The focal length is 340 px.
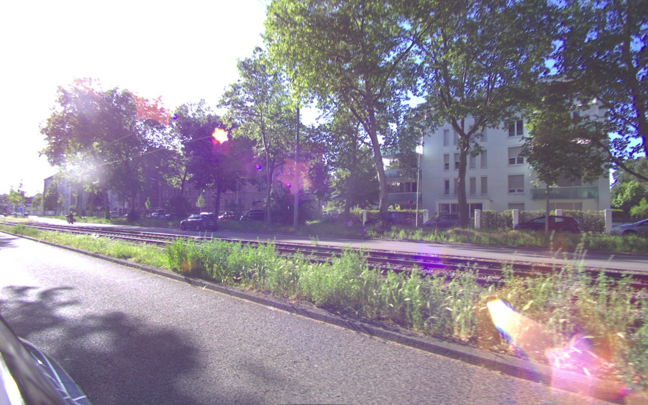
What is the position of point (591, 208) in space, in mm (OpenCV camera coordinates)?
(25109, 644, 31029)

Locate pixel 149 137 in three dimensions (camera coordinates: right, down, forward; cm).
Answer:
(-2316, -853, 4602)

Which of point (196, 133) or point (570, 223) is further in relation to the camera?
point (196, 133)

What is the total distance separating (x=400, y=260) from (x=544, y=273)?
3981mm

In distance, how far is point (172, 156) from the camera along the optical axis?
45127 mm

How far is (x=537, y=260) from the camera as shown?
34.5ft

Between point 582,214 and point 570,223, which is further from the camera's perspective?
point 582,214

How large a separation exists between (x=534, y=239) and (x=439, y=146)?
24.7 m

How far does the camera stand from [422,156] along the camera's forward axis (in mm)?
41547

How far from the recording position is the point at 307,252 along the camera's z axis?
40.1ft

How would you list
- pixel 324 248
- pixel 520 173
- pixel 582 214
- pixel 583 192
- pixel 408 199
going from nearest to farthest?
pixel 324 248
pixel 582 214
pixel 583 192
pixel 520 173
pixel 408 199

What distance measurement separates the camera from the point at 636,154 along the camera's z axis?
2005 cm

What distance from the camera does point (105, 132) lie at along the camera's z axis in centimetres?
4199

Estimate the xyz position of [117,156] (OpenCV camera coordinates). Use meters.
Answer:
(-30.37, -6.63, 50.67)

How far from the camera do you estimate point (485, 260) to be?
10472 mm

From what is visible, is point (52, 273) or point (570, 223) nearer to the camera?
point (52, 273)

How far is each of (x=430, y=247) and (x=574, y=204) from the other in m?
25.6

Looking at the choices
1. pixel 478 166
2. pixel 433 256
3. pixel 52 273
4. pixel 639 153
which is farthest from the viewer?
pixel 478 166

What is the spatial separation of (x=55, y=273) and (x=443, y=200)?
1427 inches

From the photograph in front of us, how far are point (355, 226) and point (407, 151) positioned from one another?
7.90m

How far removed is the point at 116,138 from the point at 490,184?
144ft

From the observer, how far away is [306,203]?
3169cm

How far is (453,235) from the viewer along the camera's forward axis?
19816 mm
